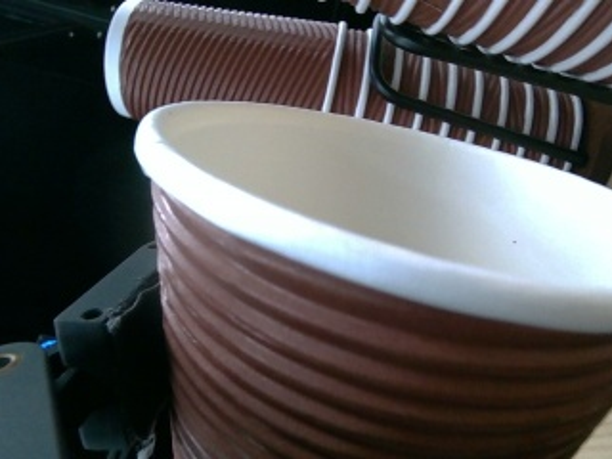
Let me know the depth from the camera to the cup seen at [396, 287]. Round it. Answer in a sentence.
Measured from the camera, the cup seen at [396, 287] is 4 centimetres away.
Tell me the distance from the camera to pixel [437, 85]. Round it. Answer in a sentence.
The distance from the camera to pixel [437, 85] is 19 centimetres.
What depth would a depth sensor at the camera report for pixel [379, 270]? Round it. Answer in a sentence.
Relative to the camera, pixel [379, 270] sits at a depth of 4 centimetres.
